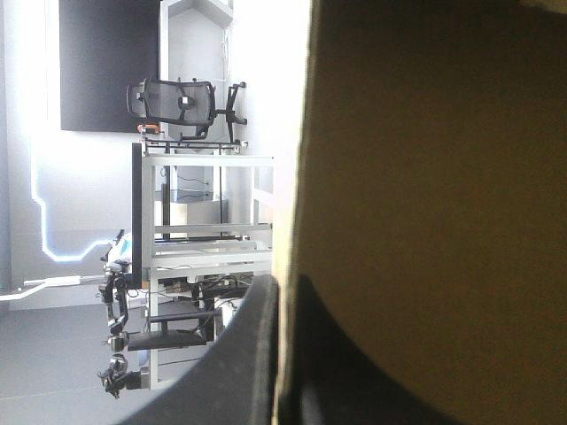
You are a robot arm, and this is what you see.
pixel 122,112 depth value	364.2cm
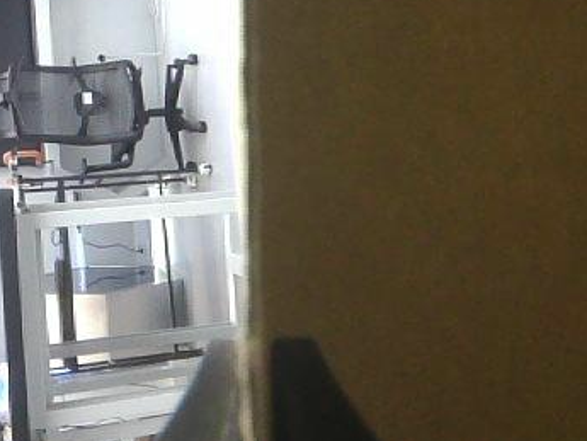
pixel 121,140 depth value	356.5cm
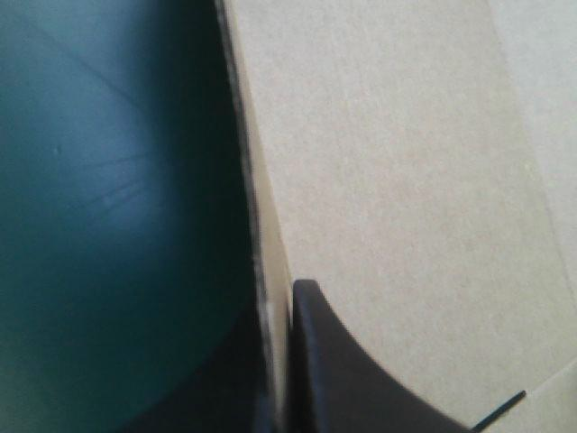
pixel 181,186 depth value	20.1cm
